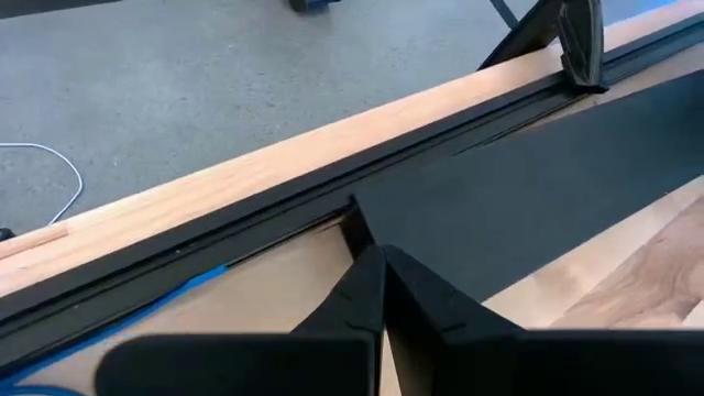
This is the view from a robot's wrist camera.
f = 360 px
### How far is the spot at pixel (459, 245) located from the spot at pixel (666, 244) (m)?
around 0.158 meters

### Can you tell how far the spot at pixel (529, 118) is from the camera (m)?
around 0.202 meters

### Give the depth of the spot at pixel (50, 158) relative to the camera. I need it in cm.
around 79.6 centimeters

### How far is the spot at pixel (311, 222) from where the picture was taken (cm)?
around 15.1 centimeters

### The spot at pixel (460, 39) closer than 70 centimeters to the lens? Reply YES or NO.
NO

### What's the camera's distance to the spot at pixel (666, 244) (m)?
around 0.213 meters

